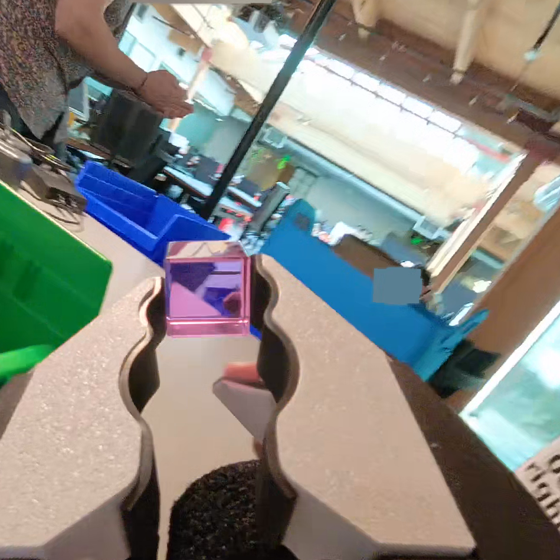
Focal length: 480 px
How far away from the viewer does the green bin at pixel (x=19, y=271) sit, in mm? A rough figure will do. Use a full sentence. The picture puts the green bin at pixel (x=19, y=271) at a depth of 264 mm.
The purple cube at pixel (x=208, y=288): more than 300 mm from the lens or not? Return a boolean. False
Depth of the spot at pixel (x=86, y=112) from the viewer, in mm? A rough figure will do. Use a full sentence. Relative to the camera, the spot at pixel (x=86, y=112) sits at a depth of 2884 mm.
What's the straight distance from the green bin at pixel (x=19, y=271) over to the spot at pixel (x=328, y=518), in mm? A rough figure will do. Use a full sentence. The segment joining the green bin at pixel (x=19, y=271) and the spot at pixel (x=328, y=518) has a length of 261 mm.
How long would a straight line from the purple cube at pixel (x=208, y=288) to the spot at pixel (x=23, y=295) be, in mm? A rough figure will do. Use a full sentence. Between the purple cube at pixel (x=208, y=288) and the spot at pixel (x=23, y=295), the distance is 183 mm.
